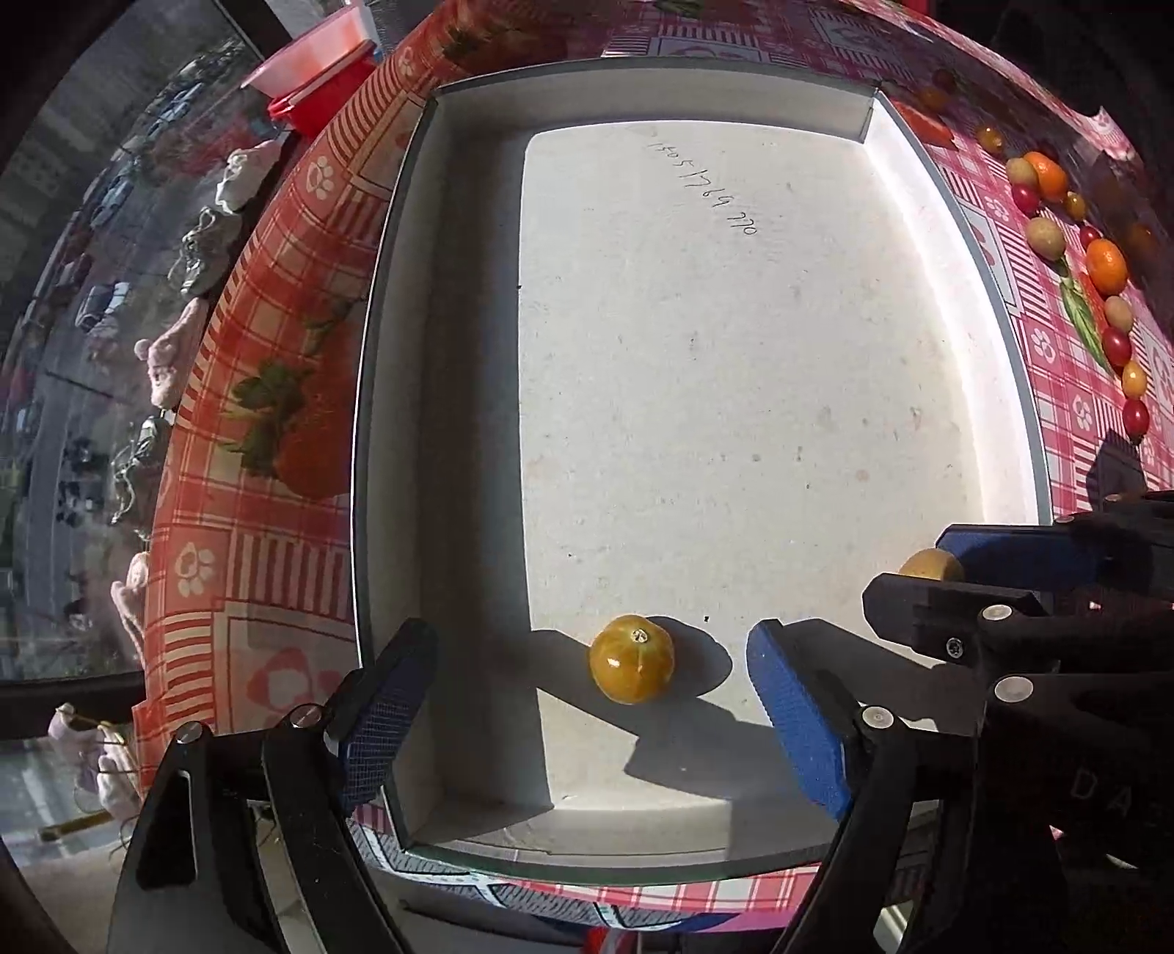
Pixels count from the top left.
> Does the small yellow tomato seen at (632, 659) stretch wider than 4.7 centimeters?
No
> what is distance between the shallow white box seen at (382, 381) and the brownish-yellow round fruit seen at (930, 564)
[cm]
About 17.4 centimeters
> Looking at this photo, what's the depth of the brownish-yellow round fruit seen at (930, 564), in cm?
About 10.7 centimeters
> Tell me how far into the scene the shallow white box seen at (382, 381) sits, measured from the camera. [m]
About 0.124 meters
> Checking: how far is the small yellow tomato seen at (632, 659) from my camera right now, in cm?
About 11.3 centimeters
